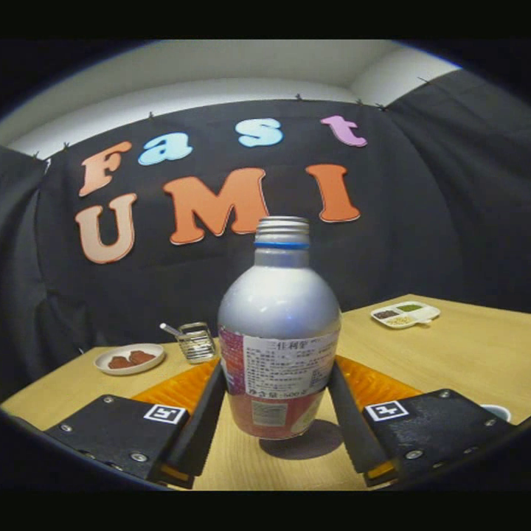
From the viewpoint of this photo, the small white plate is 60 cm away.
The picture puts the white divided dish at a depth of 60 cm.
In this image, the depth of the bottle is roughly 10 cm.
The estimated depth of the orange ribbed coaster from the camera is 10 cm.
Side to side, the width of the bottle is about 6 cm.
